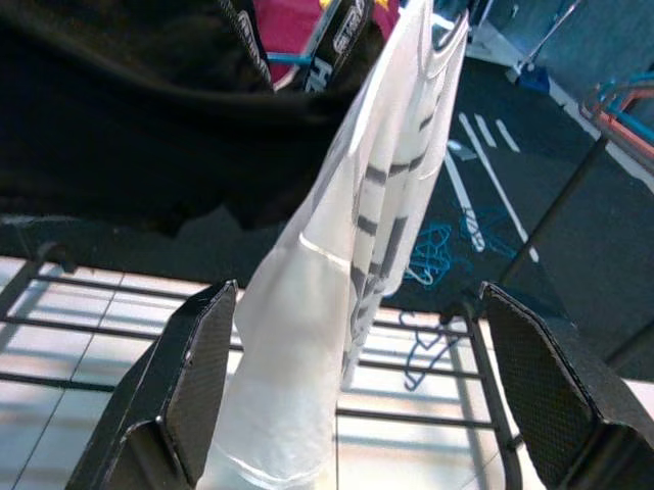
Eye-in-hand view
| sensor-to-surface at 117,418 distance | 6.7 centimeters |
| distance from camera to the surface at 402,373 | 99.6 centimeters |
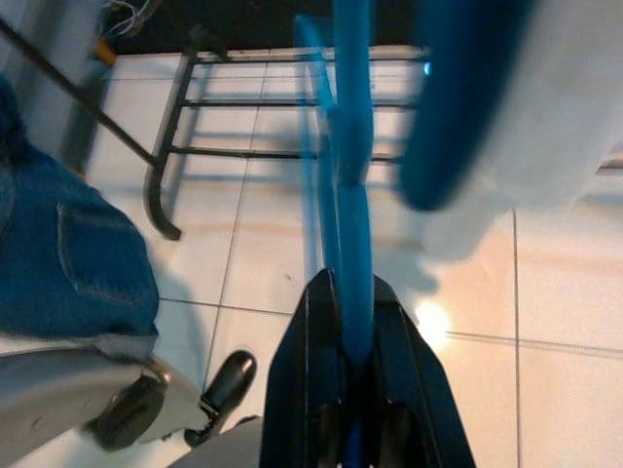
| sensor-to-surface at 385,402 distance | 6.4 centimeters |
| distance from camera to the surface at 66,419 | 31.3 centimeters |
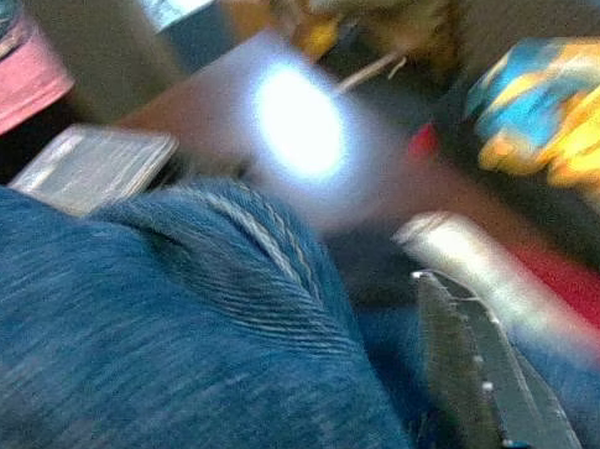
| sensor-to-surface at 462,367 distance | 8.1 centimeters |
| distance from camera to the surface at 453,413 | 8.1 centimeters |
